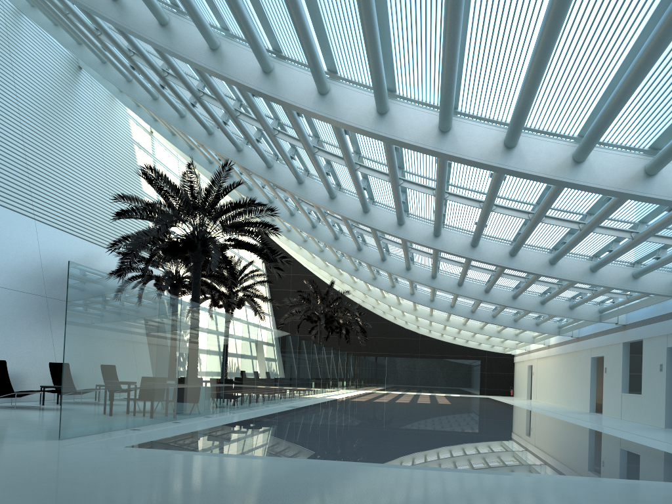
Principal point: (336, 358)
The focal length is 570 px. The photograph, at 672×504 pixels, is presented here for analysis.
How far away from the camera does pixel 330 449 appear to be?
29.1 feet

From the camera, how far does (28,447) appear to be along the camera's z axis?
7513mm

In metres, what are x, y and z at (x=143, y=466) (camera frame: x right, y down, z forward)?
(-2.18, 1.22, 6.47)

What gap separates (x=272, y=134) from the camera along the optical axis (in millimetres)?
11971

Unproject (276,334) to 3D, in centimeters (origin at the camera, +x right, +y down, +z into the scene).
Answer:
(-209, -85, 2015)

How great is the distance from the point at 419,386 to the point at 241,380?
28.5m

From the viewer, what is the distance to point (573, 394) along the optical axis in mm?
25985

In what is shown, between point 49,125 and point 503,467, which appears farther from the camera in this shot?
point 49,125

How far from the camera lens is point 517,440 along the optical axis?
37.4 feet

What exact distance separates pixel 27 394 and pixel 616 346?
18675 mm

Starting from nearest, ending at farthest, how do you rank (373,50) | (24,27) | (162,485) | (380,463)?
(162,485), (373,50), (380,463), (24,27)

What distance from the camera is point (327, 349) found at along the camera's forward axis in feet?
100

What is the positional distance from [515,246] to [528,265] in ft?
3.32

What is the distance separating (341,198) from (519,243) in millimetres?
4684

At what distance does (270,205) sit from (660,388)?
47.1 ft

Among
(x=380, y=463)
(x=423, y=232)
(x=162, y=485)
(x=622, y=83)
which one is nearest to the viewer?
(x=162, y=485)

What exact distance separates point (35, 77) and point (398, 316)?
81.7 feet

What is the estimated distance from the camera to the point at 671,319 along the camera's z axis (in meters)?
15.7

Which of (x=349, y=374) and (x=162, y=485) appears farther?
(x=349, y=374)

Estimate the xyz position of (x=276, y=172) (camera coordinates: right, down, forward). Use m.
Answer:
(-1.56, -4.88, 15.05)

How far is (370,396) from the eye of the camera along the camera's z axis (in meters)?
32.8

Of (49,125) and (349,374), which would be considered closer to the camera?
(49,125)

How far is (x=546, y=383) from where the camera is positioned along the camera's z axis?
31.9 meters
